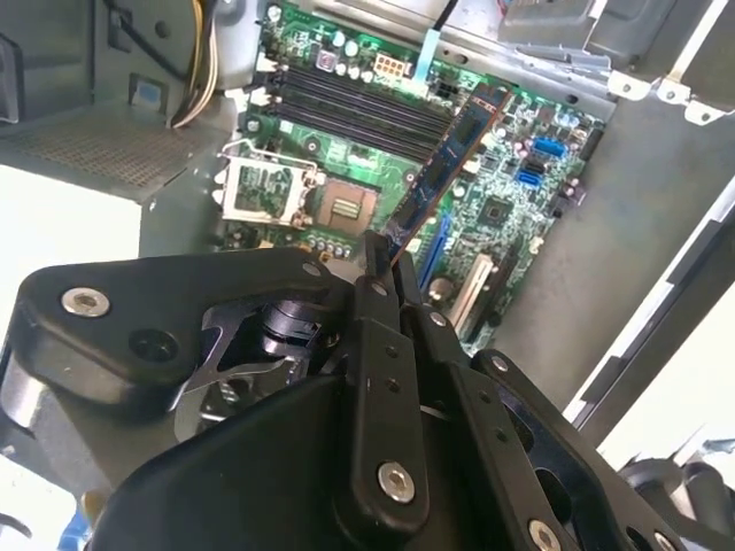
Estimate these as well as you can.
Q: depth from camera for the point at (660,217)
a: 14 cm
b: 8 cm
c: 25 cm
A: c: 25 cm
Q: In terms of depth, which comes first from the camera: the point at (55,152) or the point at (490,153)?
a: the point at (55,152)
b: the point at (490,153)
A: a: the point at (55,152)
Q: The point at (80,472) and the point at (579,486): which is further from the camera?
a: the point at (579,486)
b: the point at (80,472)
A: a: the point at (579,486)
Q: How far away from the viewer does the point at (63,408) sit?
a: 6 cm
b: 9 cm
A: a: 6 cm
Q: Please determine how far apart the point at (80,472) and the point at (579,486) are.
a: 14 cm
b: 5 cm
c: 3 cm
d: 9 cm
A: d: 9 cm
Q: I want to know how far the point at (660,217) is from the point at (55,152).
a: 3 cm
b: 15 cm
c: 32 cm
d: 7 cm
A: c: 32 cm
Q: Check: the point at (389,177) nearer than 55 cm to camera?
a: No
b: Yes
A: b: Yes
